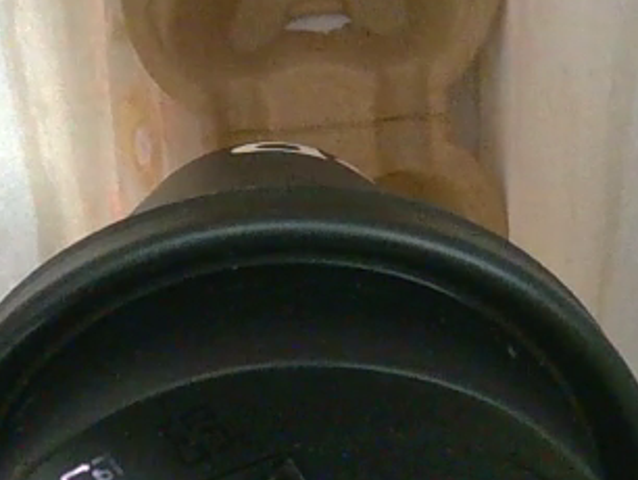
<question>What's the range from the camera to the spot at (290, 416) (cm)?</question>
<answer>7.0 cm</answer>
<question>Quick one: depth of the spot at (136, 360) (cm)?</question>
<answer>7.3 cm</answer>
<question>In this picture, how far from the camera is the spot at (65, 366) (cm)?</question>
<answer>7.9 cm</answer>
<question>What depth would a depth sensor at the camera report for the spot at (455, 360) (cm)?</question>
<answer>7.5 cm</answer>
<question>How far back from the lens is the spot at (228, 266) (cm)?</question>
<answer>8.1 cm</answer>
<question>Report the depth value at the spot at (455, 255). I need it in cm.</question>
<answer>8.2 cm</answer>
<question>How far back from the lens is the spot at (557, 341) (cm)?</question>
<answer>8.6 cm</answer>
